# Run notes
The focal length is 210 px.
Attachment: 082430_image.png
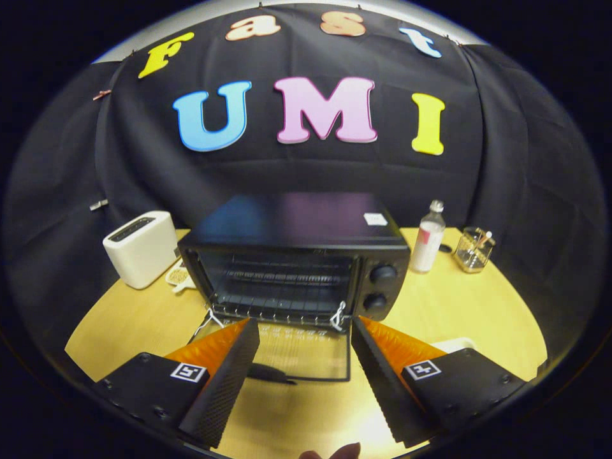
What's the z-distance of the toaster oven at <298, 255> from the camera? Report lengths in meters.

roughly 0.258 m

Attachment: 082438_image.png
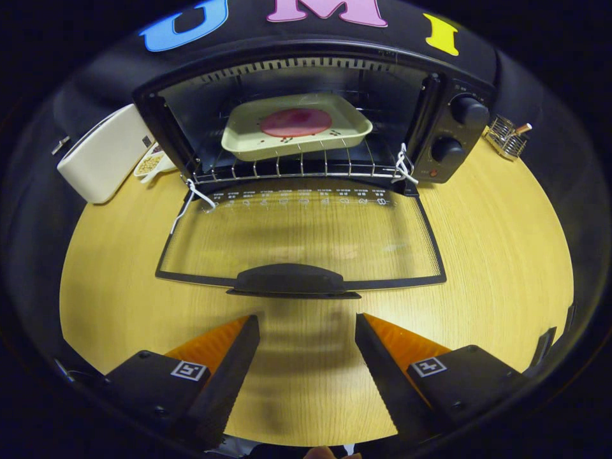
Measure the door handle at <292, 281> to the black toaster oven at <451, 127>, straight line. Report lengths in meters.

roughly 0.232 m

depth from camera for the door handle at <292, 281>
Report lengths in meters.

roughly 0.189 m

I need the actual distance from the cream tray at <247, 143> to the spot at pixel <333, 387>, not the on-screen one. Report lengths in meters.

roughly 0.279 m

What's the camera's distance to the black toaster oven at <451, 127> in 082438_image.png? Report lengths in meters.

roughly 0.140 m

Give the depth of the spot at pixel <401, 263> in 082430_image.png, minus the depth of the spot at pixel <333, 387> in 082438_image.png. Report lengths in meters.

0.125 m

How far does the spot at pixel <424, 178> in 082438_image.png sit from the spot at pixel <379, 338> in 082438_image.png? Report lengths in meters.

roughly 0.215 m

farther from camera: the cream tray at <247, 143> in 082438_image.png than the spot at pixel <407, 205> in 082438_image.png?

no

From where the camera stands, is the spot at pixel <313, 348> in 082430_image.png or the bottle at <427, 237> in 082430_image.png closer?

the spot at pixel <313, 348> in 082430_image.png

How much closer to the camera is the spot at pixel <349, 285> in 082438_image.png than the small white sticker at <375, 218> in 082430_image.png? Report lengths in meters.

0.137 m

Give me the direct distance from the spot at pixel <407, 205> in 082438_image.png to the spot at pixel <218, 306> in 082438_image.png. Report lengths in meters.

roughly 0.254 m

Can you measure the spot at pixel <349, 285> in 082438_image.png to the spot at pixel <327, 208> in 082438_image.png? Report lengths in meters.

roughly 0.103 m

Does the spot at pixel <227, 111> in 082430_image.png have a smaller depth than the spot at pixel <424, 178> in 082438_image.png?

no

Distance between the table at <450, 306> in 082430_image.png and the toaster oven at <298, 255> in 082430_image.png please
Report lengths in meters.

roughly 0.358 m

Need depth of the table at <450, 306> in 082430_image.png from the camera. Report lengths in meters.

roughly 0.336 m

